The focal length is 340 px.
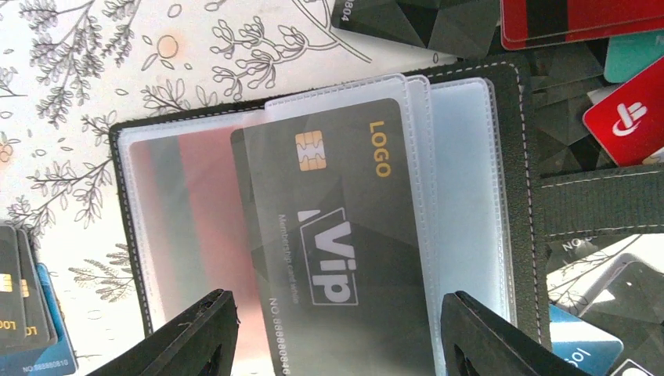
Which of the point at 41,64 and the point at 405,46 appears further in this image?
the point at 41,64

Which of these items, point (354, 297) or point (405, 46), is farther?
point (405, 46)

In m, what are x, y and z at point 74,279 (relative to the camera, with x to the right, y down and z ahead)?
(-0.118, 0.042, 0.153)

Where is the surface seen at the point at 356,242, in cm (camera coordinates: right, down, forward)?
(0.6, 1.5, 9.1)

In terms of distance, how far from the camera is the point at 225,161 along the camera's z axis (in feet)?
0.399

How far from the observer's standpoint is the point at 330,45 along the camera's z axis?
0.121 meters

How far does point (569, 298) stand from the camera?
115mm

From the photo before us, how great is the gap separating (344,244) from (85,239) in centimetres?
12.7

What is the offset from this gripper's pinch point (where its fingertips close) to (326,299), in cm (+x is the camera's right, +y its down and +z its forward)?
(-0.4, -0.3, 0.1)

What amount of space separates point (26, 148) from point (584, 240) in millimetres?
227

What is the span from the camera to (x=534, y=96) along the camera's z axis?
0.356 feet

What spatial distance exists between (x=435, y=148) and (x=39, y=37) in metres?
0.169

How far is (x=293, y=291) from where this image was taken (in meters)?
0.098

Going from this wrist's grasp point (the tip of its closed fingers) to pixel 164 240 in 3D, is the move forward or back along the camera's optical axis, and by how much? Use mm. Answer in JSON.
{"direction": "forward", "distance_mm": 35}

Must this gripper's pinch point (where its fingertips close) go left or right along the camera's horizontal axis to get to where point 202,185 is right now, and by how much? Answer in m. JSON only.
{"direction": "left", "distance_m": 0.050}

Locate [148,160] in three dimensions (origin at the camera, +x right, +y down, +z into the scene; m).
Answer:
(-0.072, -0.010, 0.130)

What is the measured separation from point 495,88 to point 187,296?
0.440 ft

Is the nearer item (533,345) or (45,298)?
(533,345)

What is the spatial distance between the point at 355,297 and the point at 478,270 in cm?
4.6

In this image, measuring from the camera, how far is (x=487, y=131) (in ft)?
0.351

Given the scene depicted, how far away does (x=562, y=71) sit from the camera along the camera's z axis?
0.348ft

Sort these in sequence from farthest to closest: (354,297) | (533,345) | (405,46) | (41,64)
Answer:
(41,64)
(405,46)
(354,297)
(533,345)

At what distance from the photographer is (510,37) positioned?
10.6cm

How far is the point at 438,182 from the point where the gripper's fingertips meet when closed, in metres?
0.052

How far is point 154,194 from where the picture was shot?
130 mm

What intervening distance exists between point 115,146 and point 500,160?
147 millimetres

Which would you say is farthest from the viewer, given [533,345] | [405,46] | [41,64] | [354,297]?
[41,64]
